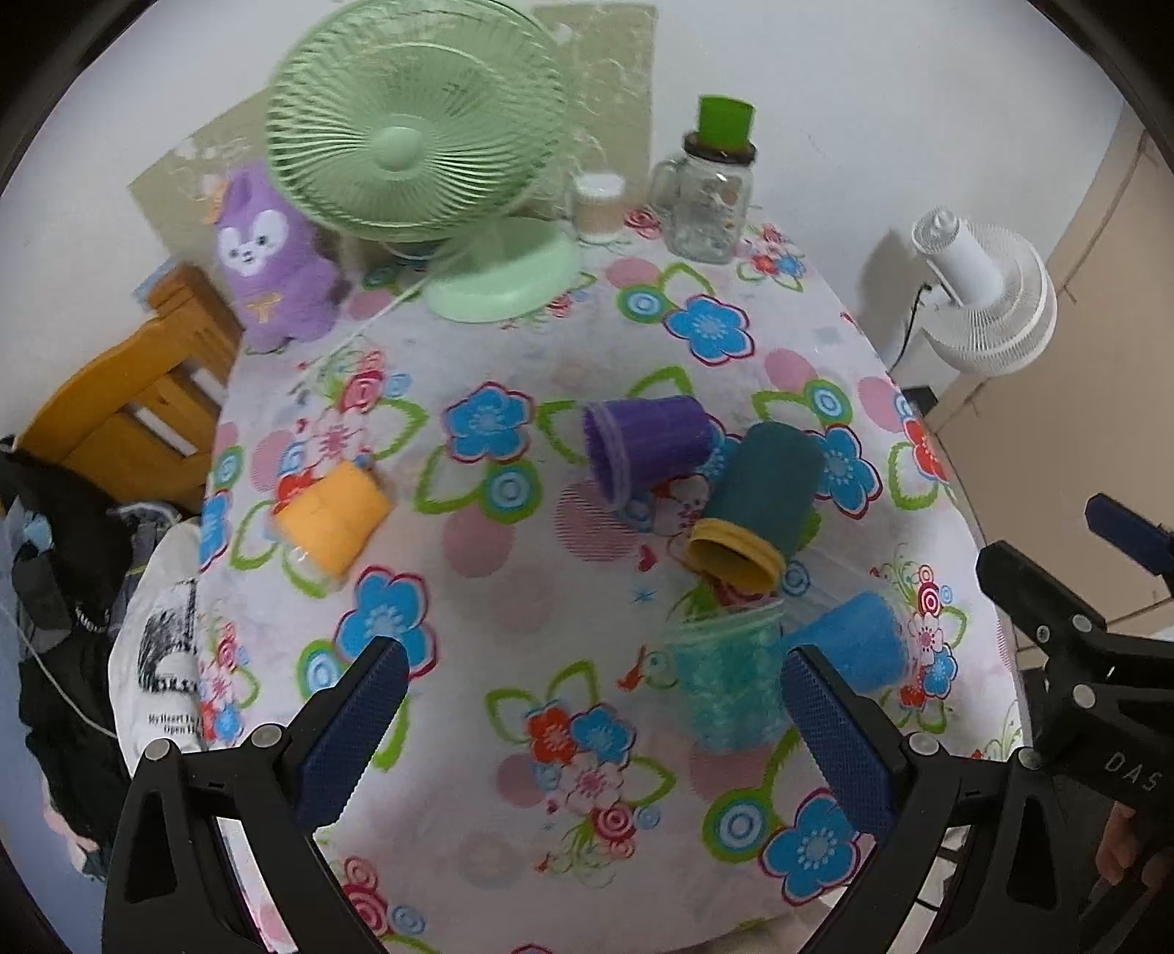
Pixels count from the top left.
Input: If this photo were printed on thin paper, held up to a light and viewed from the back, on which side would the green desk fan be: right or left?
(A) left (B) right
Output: B
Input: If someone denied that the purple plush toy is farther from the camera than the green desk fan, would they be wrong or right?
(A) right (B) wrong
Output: B
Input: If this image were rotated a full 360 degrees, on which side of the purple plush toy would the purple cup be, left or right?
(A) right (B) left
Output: A
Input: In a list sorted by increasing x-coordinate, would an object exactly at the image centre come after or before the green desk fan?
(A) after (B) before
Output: A
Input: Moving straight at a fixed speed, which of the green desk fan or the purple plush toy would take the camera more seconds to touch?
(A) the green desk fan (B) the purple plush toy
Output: B
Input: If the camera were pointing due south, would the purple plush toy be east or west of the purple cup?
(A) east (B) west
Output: A
